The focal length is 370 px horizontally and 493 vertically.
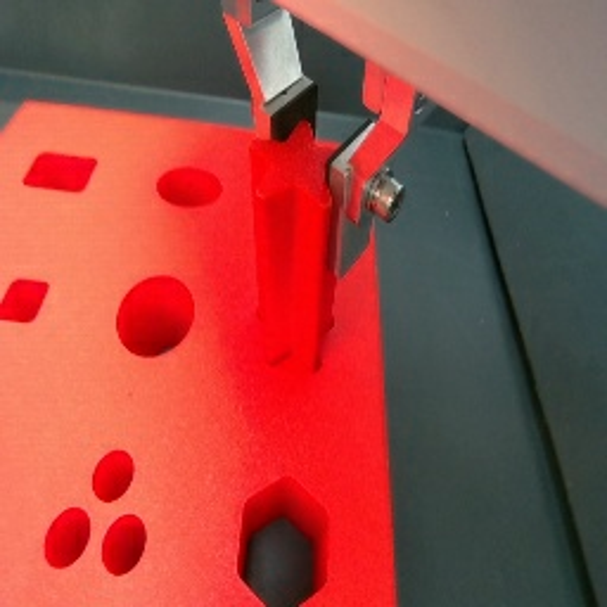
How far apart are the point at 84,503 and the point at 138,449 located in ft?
0.074

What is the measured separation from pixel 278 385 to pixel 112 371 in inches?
2.86

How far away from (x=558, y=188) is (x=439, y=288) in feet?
0.319

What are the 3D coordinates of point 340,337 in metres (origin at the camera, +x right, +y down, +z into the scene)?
(0.021, 0.013, 0.179)

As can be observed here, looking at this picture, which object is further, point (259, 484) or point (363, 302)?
point (363, 302)

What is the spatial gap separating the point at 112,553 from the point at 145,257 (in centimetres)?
10.4

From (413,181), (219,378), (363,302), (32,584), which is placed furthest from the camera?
(413,181)

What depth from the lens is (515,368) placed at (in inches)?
9.54

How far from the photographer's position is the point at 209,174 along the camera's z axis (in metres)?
0.225

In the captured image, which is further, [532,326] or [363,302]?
[532,326]

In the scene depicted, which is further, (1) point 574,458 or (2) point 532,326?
(2) point 532,326

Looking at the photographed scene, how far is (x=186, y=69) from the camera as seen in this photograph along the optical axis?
0.340 metres

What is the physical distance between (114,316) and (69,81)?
0.267 metres

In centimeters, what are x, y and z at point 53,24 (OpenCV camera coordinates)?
(-21.6, -18.5, 32.5)

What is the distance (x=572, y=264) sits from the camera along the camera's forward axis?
9.25 inches

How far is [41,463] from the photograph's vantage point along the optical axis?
0.140 metres

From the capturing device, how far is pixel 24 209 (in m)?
0.198

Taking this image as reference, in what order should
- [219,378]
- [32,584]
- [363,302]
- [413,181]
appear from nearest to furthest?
[32,584], [219,378], [363,302], [413,181]

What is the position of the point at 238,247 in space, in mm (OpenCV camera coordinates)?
(-31, -22, 199)

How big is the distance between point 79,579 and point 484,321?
0.829 feet

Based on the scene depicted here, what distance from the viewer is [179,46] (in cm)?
33.1

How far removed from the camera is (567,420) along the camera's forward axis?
20.9cm

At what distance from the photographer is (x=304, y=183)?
0.386 ft
